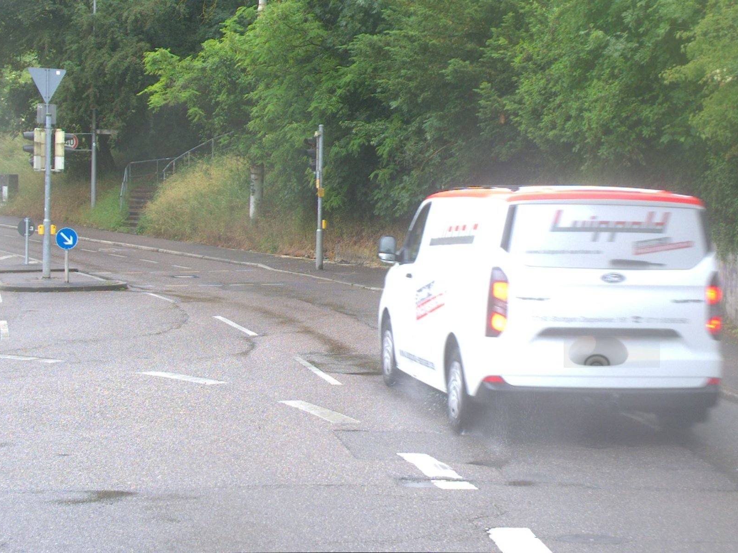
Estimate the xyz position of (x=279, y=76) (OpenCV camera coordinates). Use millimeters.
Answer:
(-2180, -4854, 38515)

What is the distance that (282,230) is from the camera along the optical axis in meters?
43.3

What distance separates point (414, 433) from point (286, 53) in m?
25.0

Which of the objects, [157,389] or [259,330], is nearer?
[157,389]

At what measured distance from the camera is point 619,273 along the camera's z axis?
36.1 ft

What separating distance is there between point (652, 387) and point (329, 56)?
28.1m

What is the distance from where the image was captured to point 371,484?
9.91 metres

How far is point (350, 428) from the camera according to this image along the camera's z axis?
40.9ft

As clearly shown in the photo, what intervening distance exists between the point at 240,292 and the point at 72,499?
69.8ft

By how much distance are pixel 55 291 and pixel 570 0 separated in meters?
11.6

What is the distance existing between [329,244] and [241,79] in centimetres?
554

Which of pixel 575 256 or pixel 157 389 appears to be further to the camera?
pixel 157 389

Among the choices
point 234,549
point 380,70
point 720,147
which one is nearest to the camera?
point 234,549

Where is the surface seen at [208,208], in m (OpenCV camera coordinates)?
(-4.76, -2.01, 46.69)

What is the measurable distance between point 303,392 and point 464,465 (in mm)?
4262

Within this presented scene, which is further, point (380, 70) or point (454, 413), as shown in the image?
point (380, 70)

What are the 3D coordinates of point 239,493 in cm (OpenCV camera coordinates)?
(-79, 131, 959)

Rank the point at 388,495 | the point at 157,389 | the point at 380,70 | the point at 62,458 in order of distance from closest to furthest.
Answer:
1. the point at 388,495
2. the point at 62,458
3. the point at 157,389
4. the point at 380,70

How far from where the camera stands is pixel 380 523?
28.4 ft

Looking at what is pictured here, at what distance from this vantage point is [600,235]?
433 inches

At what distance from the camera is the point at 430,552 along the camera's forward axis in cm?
793

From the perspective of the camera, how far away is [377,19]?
35.7m

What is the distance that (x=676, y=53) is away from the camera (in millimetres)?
21637
